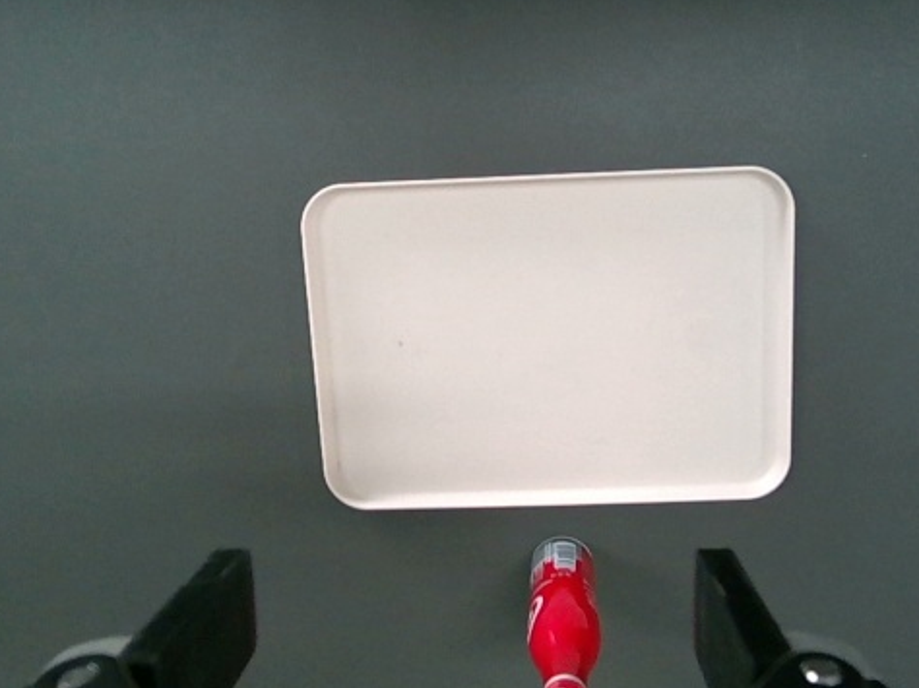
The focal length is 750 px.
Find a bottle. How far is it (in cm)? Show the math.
Position in the image: (563, 634)
Opposite edges: (528, 635), (600, 635)
Apparent span = 600 - 528 = 72 px
Actual span ~ 5.0 cm
Depth = focal length * actual span / apparent span = 750 * 5.0 / 72 = 52.1 cm
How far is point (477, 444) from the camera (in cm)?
61.7
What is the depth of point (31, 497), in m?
0.636
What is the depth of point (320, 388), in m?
0.611
